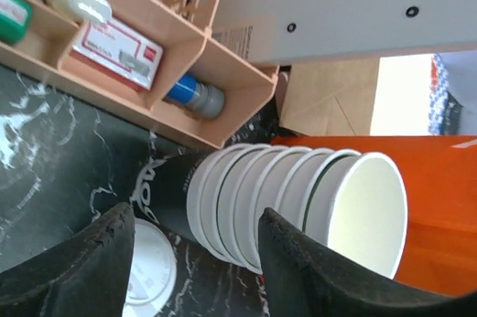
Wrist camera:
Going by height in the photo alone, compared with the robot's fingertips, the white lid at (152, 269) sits lower.
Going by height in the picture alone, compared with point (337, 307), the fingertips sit higher.
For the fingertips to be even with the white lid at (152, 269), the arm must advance 62 mm.
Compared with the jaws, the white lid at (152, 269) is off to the left.
